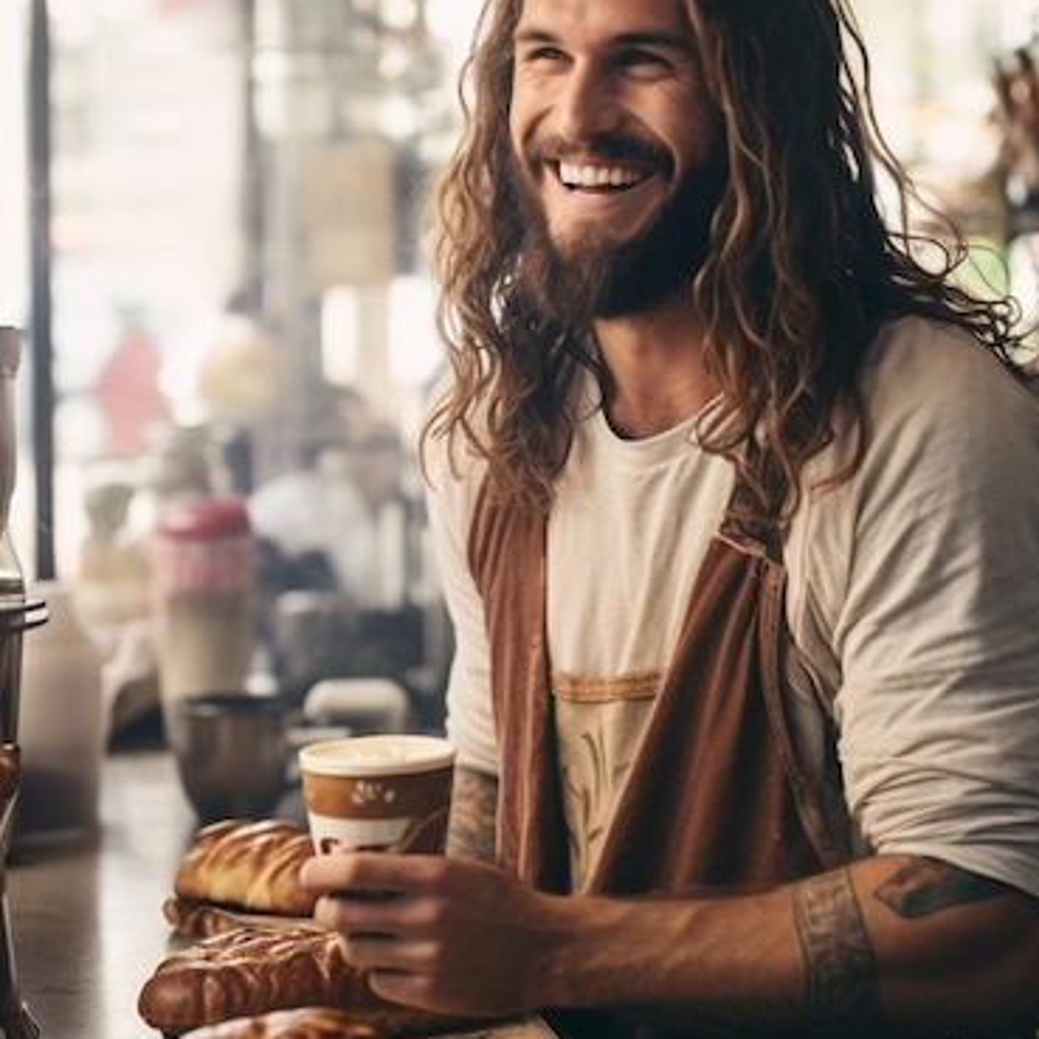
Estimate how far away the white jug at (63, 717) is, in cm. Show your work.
Endpoints: (60, 584), (50, 847)
Real size ≈ 31.3 cm
Size in the image = √((60 - 50)² + (847 - 584)²) = 263 px
Focal length ≈ 2240 px
Distance = focal length × real size / size in the image = 2240 × 31.3 / 263 = 266.6 cm
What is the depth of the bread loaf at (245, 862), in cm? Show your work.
Endpoints: (173, 891), (316, 891)
Real size ≈ 13.0 cm
Size in the image = 316 - 173 = 143 px
Distance = focal length × real size / size in the image = 2240 × 13.0 / 143 = 203.6 cm
